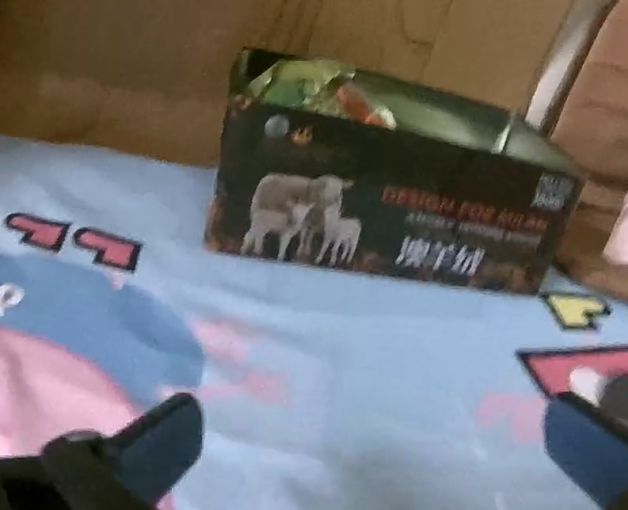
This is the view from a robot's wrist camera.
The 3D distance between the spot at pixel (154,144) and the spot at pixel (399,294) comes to 205 millimetres.
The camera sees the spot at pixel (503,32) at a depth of 387 millimetres.
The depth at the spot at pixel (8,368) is 200 millimetres.
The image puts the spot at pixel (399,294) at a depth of 306 millimetres.
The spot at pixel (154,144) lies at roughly 397 millimetres from the camera.
